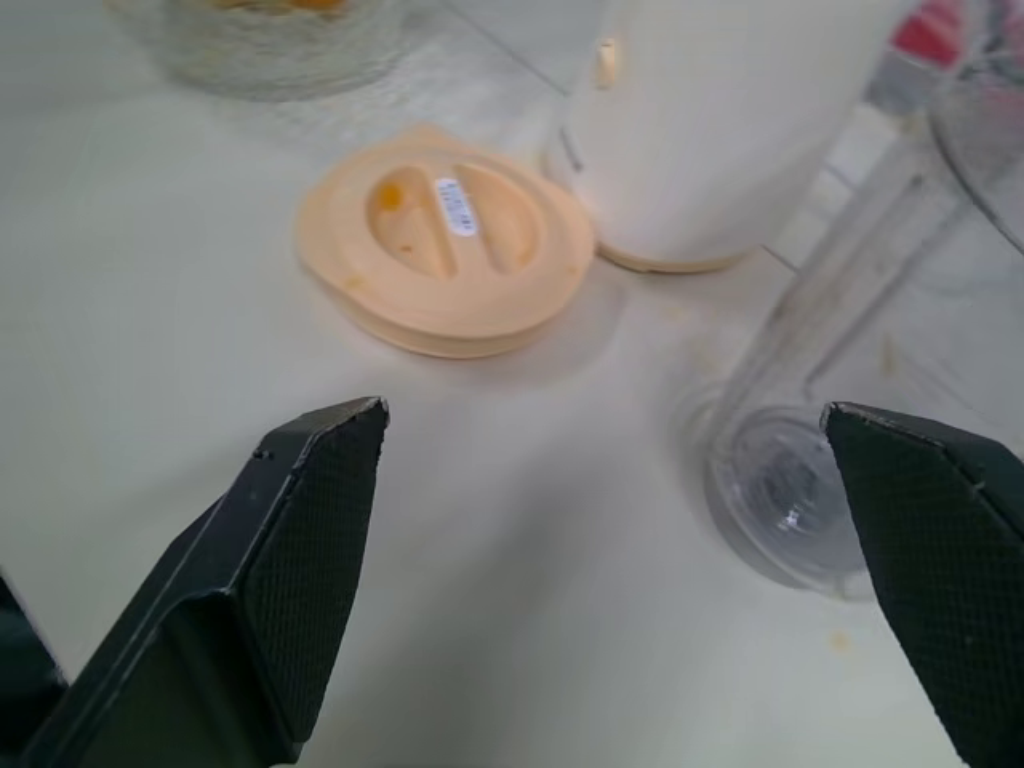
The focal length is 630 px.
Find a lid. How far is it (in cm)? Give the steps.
Pixel: (442, 240)
Edge pixels: (315, 185), (564, 309)
Size in pixels = sqrt((564 - 315)**2 + (309 - 185)**2) = 278 px
Physical size ~ 12.3 cm
Depth = focal length * physical size / size in pixels = 630 * 12.3 / 278 = 27.9 cm
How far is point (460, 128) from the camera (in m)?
0.363
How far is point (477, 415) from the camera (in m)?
0.253
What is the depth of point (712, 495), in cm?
25.4
